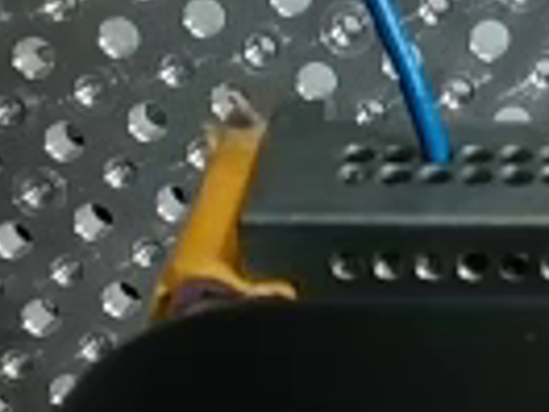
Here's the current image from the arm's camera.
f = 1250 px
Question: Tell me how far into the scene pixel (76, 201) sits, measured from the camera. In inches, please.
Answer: About 12.0 inches.

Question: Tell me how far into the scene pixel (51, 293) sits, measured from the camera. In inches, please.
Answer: About 12.3 inches.

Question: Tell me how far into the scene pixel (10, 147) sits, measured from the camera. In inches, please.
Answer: About 11.9 inches.

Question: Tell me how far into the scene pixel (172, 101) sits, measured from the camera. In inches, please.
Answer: About 11.5 inches.

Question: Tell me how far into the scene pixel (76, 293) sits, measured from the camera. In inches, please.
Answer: About 12.3 inches.

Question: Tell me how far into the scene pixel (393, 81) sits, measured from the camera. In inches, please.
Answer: About 11.4 inches.

